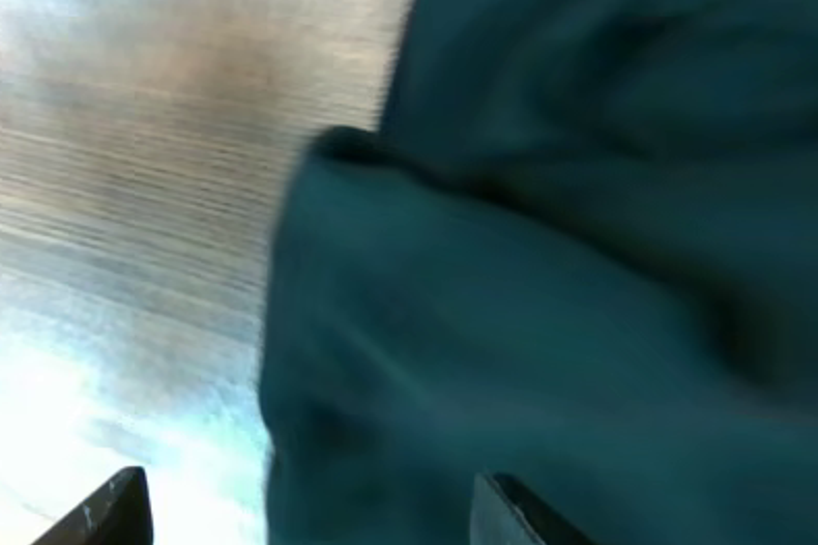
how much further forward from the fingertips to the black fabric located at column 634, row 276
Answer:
I'd say 8.5 centimeters.
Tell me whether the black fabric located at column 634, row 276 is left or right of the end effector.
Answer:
For the black fabric located at column 634, row 276, it's right.
